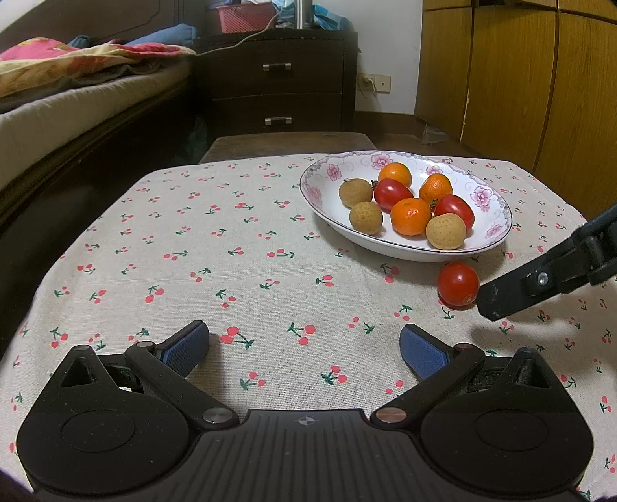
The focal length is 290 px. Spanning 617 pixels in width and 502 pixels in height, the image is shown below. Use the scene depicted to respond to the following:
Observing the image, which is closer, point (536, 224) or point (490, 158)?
point (536, 224)

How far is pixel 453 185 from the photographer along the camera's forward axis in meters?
0.278

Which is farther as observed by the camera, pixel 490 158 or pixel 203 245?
pixel 490 158

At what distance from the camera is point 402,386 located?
0.432ft

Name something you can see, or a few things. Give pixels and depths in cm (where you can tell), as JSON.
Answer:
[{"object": "dark drawer chest", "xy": [276, 85], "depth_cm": 89.0}, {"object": "dark wooden stool", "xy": [287, 144], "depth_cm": 45.7}, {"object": "white flowered plate", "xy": [320, 190], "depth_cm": 25.8}, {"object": "cloth", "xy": [213, 246], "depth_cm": 22.2}, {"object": "bed", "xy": [71, 97]}]

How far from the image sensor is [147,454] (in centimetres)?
4.1

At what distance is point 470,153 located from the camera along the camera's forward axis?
0.997 m

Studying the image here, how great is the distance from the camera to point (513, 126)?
729 mm

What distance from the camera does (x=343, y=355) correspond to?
148 millimetres

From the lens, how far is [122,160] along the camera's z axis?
0.392 meters

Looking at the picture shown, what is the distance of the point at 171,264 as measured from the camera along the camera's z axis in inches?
7.94

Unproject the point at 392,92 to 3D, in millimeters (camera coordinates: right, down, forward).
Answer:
(426, -811, 1306)

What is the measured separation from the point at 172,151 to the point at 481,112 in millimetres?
1042

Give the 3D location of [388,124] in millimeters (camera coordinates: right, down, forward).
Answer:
(416, -658, 1394)

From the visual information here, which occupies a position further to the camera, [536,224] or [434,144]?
[434,144]

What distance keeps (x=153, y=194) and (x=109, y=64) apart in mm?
303

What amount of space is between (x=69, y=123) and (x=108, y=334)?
27.8 centimetres

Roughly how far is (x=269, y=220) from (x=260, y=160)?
0.151 meters
